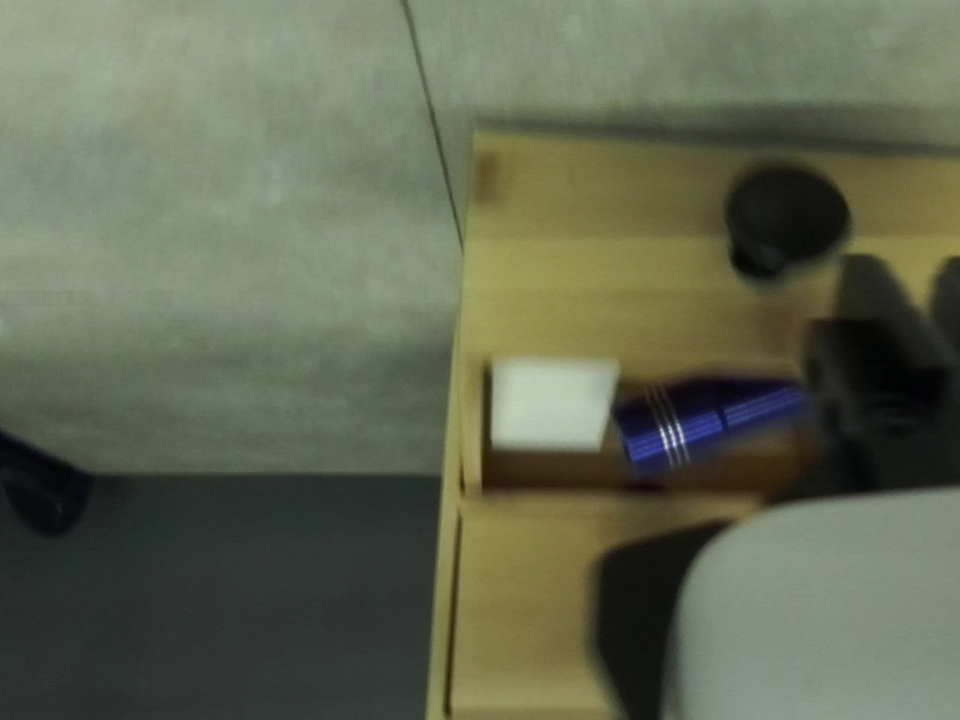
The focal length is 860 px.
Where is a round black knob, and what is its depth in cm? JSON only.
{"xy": [787, 218], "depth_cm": 22.2}
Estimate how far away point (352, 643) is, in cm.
60.9
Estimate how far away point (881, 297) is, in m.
0.140
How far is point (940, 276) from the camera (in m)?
0.157
